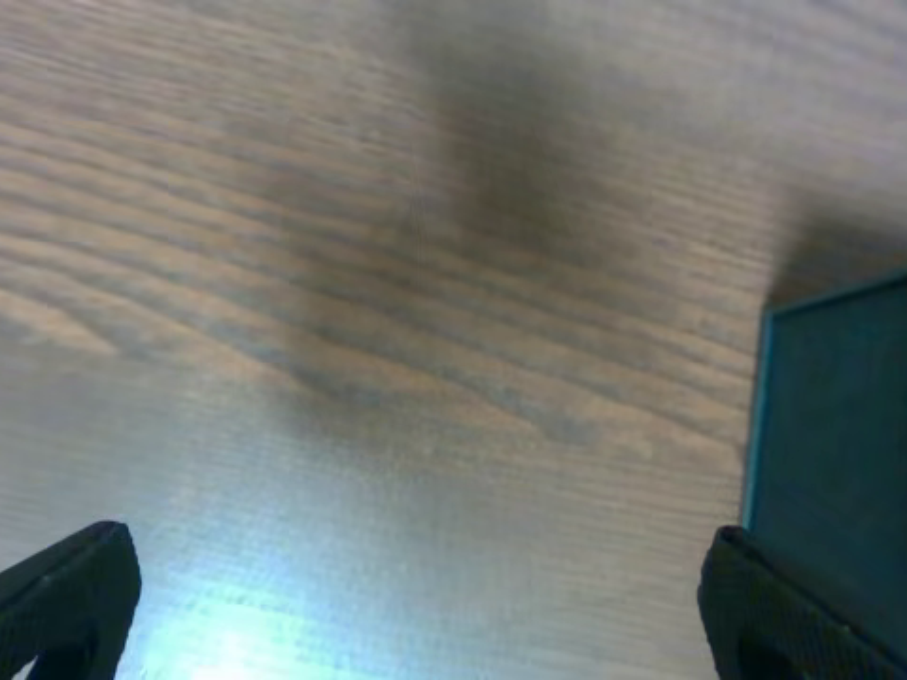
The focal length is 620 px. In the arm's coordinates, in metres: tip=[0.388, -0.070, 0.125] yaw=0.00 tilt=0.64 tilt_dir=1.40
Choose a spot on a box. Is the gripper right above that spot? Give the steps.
Box: at (877, 501)
Going straight down, the gripper lands at: (366, 495)
Offset right in the image ≈ 0.143 m
Offset up in the image ≈ 0.003 m
Image right, in the arm's axes = (cos(yaw), sin(yaw)) = (cos(0.00), sin(0.00)) = (1.000, 0.000)
Image up, in the arm's axes = (-sin(yaw), cos(yaw)) = (0.000, 1.000)
Move = offset right · image right + offset up · image up = 0.143 · (1.000, 0.000) + 0.003 · (0.000, 1.000) = (0.143, 0.003) m
Target = tip + move = (0.388, -0.070) + (0.143, 0.003) = (0.531, -0.067) m
Distance to move = √(0.143² + 0.003²) = 0.143 m
Lined up (within 0.02 m)? 0.143 ≥ 0.02, so no
